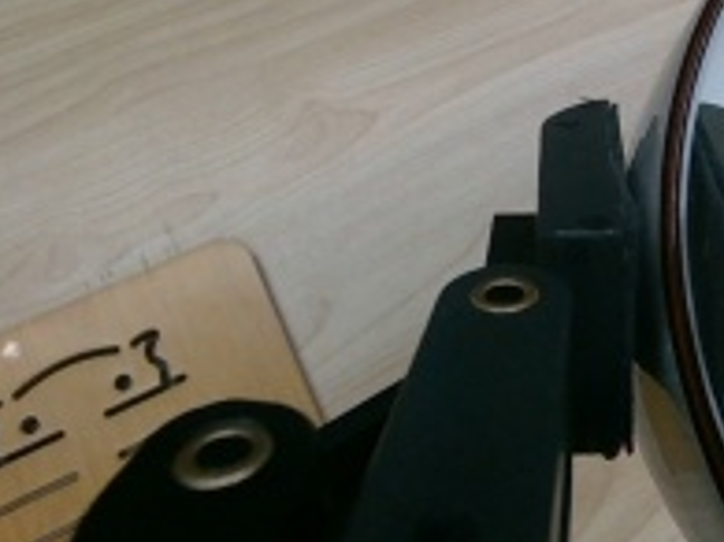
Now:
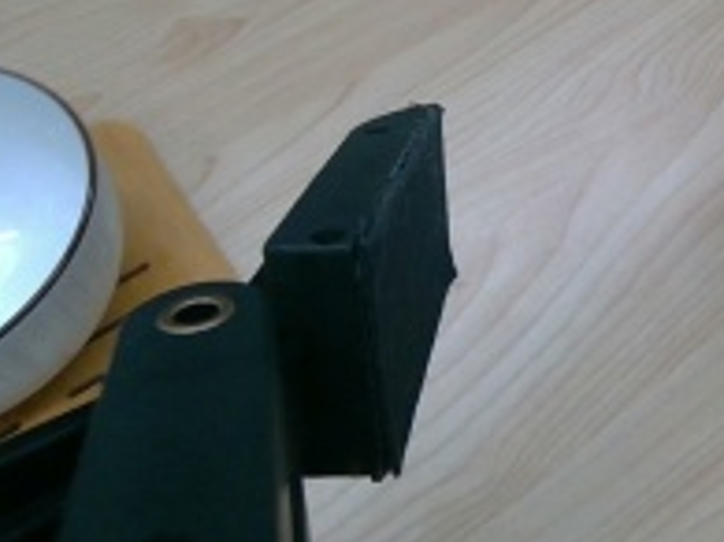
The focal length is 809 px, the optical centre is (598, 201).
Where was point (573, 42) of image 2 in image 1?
out of view
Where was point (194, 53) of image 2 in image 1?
[320, 153]
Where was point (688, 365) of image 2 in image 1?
out of view
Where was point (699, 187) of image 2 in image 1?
out of view
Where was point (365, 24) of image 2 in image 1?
[510, 142]
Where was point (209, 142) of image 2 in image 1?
[327, 281]
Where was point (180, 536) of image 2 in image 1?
on the gripper
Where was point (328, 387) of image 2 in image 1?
on the gripper
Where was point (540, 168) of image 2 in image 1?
hidden
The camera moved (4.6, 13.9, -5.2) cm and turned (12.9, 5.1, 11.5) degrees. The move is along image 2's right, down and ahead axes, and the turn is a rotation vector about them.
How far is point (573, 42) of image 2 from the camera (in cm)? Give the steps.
Match in image 1: out of view, so can't triangulate
Depth by eye ≈ 37.1 cm
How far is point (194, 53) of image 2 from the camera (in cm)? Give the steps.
Match in image 1: (320, 153)
Lens distortion: small
Corrected for the turn = (320, 153) rotated by (-12.9, -5.1, -11.5) degrees = (245, 405)
Disparity in y = 405 - 53 = 352 px
Pixels from centre = 405 - 201 = 204 px
Depth = (focal length * move down - pixels from centre * move ahead) / disparity = (809 * 13.9 - 204 * (-5.2)) / 352 = (11245.1 - (-1060.8)) / 352 = 12305.9 / 352 = 35.0 cm
